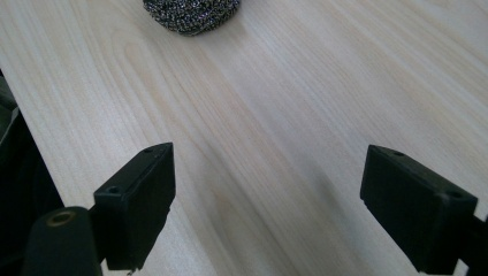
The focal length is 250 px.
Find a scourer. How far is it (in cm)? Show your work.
Location: (191, 13)
Edges: (152, 17), (229, 17)
Apparent size = 229 − 152 = 77 px
Actual size ≈ 4.3 cm
Distance = focal length × actual size ÷ apparent size = 250 × 4.3 ÷ 77 = 14.0 cm
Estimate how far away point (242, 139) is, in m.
0.132
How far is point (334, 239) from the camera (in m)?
0.118
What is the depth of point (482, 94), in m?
0.130
